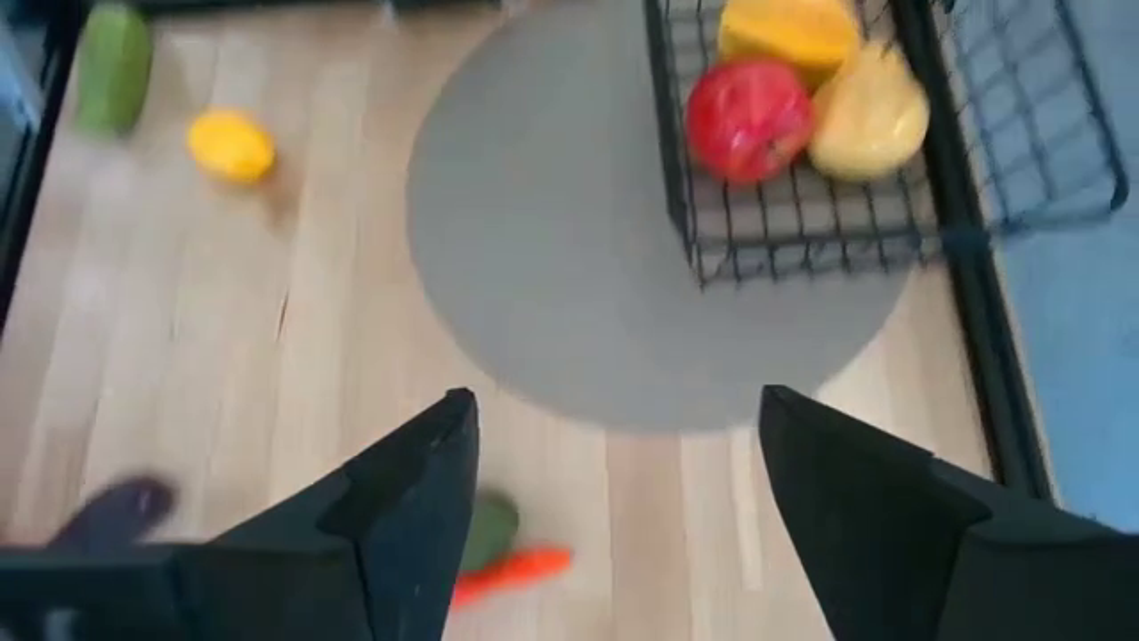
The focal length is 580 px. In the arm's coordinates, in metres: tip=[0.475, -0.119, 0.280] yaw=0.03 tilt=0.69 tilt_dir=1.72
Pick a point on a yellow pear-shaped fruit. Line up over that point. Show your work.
Yellow pear-shaped fruit: pixel (226, 139)
Going straight down, the gripper lands at: (626, 489)
Offset right in the picture ≈ -0.292 m
Offset up in the picture ≈ 0.248 m
Picture right, in the arm's axes = (cos(yaw), sin(yaw)) = (cos(0.03), sin(0.03)) = (1.000, 0.030)
Picture up, in the arm's axes = (-sin(yaw), cos(yaw)) = (-0.030, 1.000)
Move = offset right × picture right + offset up × picture up = -0.292 × (1.000, 0.030) + 0.248 × (-0.030, 1.000) = (-0.299, 0.239) m
Goal = tip + move = (0.475, -0.119) + (-0.299, 0.239) = (0.176, 0.120) m
Distance to move = √((-0.299)² + 0.239²) = 0.383 m
Lined up to begin with (within 0.02 m)? 0.383 ≥ 0.02, so no
